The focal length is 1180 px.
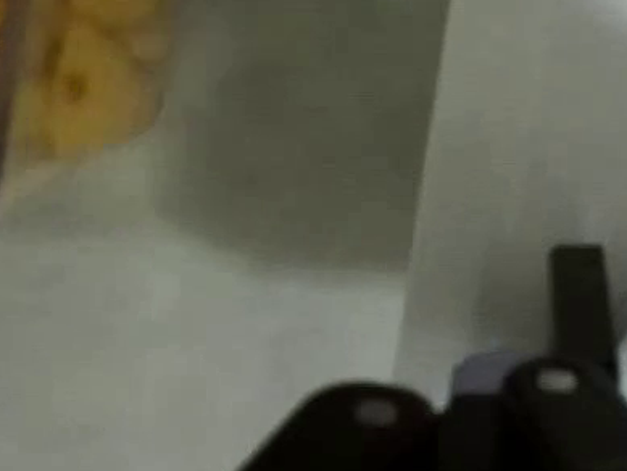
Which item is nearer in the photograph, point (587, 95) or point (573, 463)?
point (573, 463)

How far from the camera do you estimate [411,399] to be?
0.121 meters

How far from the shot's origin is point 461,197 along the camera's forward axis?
6.65 inches

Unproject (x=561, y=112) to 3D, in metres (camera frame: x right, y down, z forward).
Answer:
(0.035, -0.018, 0.167)

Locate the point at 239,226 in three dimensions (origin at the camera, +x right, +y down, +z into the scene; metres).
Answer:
(-0.021, -0.003, 0.365)

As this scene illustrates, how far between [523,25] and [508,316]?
42mm

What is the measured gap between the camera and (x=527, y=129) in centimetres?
16.8

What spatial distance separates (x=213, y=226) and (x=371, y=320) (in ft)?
0.179

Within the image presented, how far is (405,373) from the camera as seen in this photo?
0.172 meters

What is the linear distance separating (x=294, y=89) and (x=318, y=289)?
0.199 ft

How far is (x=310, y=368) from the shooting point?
0.371 m

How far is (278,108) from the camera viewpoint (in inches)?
14.04

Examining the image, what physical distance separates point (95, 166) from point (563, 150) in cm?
22.1

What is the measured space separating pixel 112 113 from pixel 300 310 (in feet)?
0.295

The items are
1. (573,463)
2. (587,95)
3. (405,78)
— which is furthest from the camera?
(405,78)

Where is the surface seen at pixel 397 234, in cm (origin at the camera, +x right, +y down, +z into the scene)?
(2.5, 0.0, 36.0)

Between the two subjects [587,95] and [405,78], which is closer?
[587,95]

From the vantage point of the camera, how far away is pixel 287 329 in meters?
0.370

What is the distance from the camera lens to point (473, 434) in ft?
0.405

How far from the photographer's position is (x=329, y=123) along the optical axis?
1.168 ft

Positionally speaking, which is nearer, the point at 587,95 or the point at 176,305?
the point at 587,95

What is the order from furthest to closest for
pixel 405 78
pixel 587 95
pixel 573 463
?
pixel 405 78, pixel 587 95, pixel 573 463
